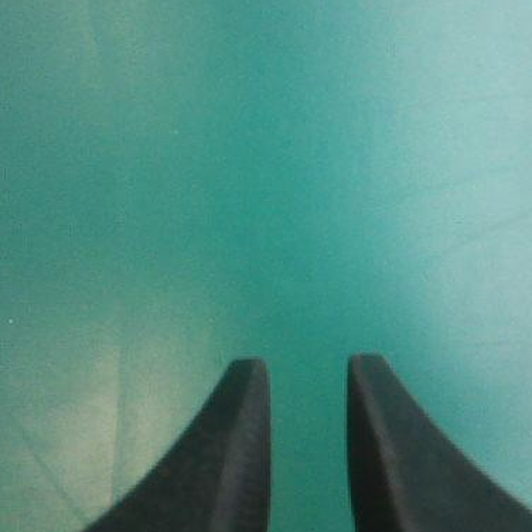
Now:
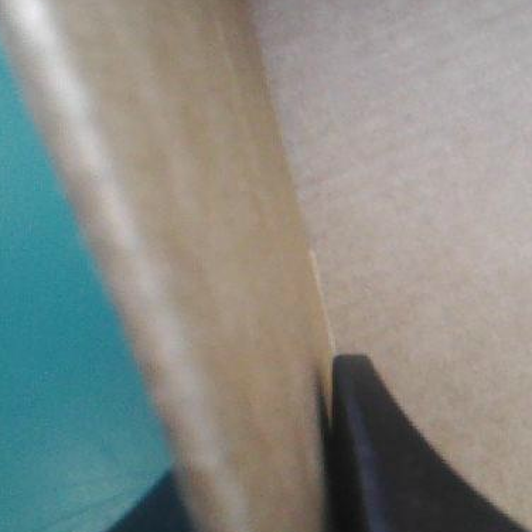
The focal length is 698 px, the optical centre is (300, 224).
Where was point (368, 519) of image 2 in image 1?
on the gripper
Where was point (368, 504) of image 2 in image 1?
on the gripper
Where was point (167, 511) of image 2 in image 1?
on the gripper
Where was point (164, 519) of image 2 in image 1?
on the gripper
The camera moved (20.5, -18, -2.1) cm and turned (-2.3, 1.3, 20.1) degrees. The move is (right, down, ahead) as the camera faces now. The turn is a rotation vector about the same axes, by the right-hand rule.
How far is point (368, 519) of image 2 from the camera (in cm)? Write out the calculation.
In image 1: it moves with the camera, so can't triangulate
Depth ≈ 7.1 cm
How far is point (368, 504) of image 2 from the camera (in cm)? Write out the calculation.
In image 1: it moves with the camera, so can't triangulate
Depth ≈ 7.4 cm
